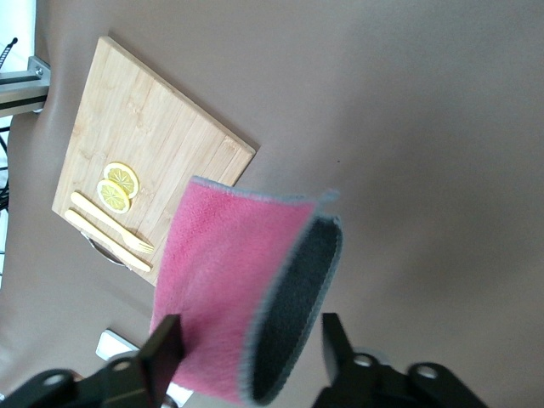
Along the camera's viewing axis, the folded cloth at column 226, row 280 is 0.150 m out.
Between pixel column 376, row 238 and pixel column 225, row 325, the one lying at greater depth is pixel column 376, row 238.
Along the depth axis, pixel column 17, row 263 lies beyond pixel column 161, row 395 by 0.577 m.
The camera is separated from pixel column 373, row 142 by 0.375 m.
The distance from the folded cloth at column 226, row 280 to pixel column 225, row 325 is 0.019 m.
